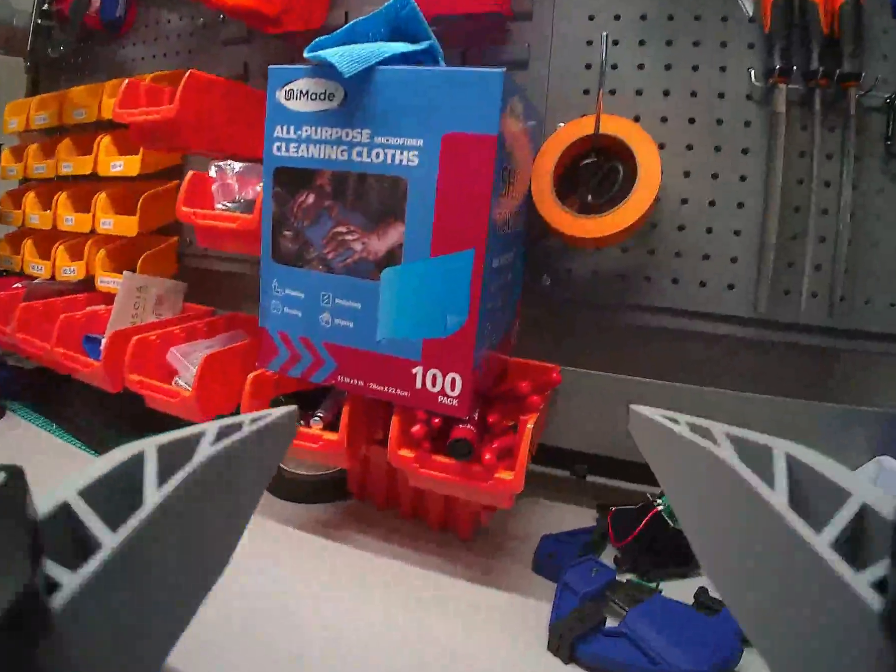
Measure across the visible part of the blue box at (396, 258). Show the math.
True size ≈ 23.3 cm
Opposite edges: (390, 400), (406, 66)
Apparent size = √((406 − 390)² + (400 − 66)²) = 334 px
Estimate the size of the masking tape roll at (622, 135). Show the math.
True size ≈ 11.9 cm
Opposite edges: (548, 223), (647, 133)
Apparent size = √((647 − 548)² + (223 − 133)²) = 134 px
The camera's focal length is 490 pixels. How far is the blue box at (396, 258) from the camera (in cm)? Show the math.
Depth = focal length × true size / apparent size = 490 × 23.3 / 334 = 34.2 cm
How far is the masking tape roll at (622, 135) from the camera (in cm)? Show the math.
Depth = focal length × true size / apparent size = 490 × 11.9 / 134 = 43.5 cm
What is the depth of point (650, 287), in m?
0.467
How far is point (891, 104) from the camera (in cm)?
37.5
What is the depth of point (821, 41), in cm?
37.6
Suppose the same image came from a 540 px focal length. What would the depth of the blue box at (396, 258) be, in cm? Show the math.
Depth = focal length × true size / apparent size = 540 × 23.3 / 334 = 37.7 cm
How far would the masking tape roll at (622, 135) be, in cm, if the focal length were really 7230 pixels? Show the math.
Depth = focal length × true size / apparent size = 7230 × 11.9 / 134 = 642.1 cm
